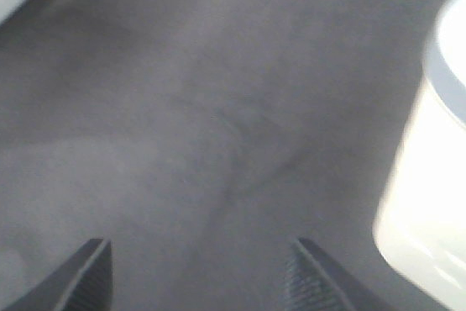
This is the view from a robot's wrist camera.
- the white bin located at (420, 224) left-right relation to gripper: right
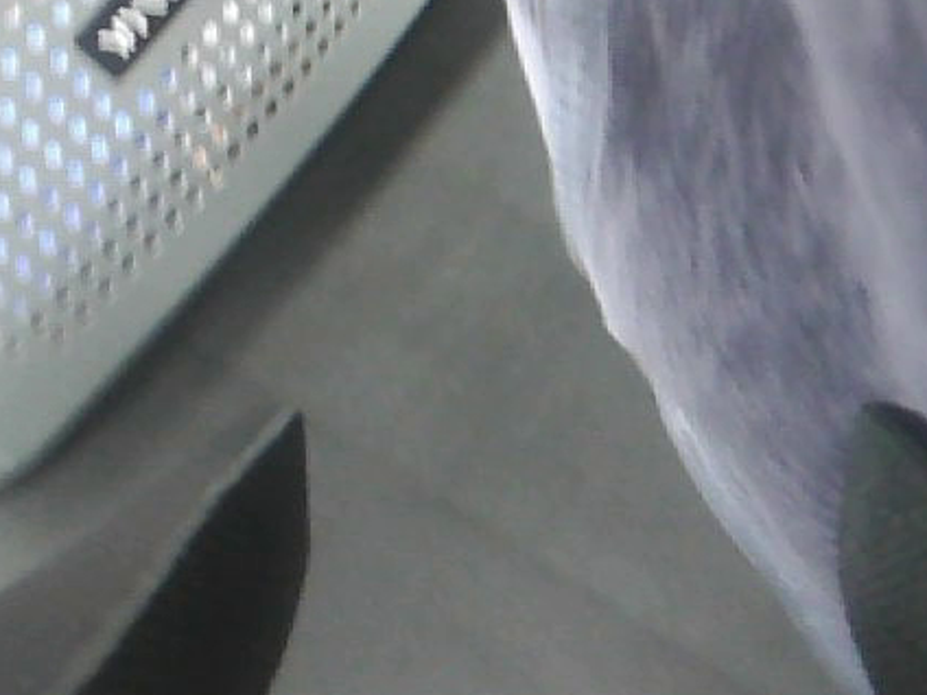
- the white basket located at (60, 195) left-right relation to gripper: left
